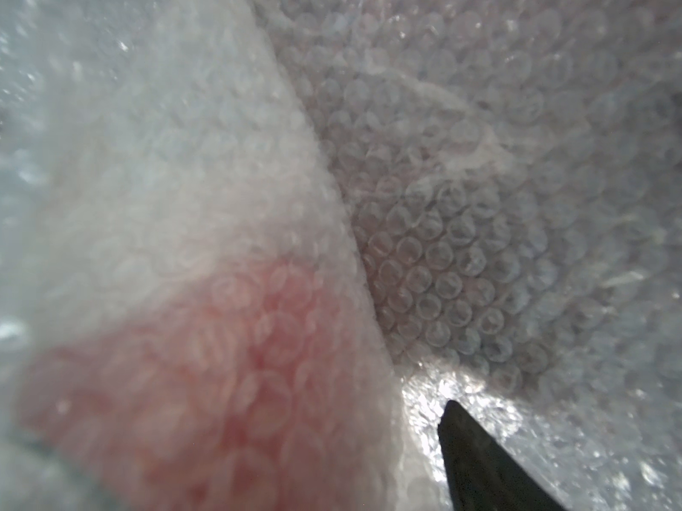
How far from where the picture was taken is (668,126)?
8.2cm

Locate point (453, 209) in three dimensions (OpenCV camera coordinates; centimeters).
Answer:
(3.9, -1.5, 10.1)

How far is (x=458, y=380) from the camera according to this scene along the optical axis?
0.12 metres

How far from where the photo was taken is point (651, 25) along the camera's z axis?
0.08 meters

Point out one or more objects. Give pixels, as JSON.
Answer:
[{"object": "red mug", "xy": [192, 376]}]

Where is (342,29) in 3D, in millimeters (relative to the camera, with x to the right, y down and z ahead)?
(0, -72, 97)

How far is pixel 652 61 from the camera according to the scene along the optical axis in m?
0.08

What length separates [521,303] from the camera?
0.10 m

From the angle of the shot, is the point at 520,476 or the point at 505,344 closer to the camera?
the point at 520,476

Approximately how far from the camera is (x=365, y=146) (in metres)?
0.10

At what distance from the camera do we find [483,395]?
0.372ft

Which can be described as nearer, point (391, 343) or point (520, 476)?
point (520, 476)

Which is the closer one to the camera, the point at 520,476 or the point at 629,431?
the point at 520,476

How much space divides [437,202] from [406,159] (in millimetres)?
18

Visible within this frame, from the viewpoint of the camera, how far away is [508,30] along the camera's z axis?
0.09 m

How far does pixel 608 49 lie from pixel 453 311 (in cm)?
8.4

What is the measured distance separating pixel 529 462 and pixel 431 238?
8.9 cm

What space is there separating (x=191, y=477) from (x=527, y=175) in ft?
0.42
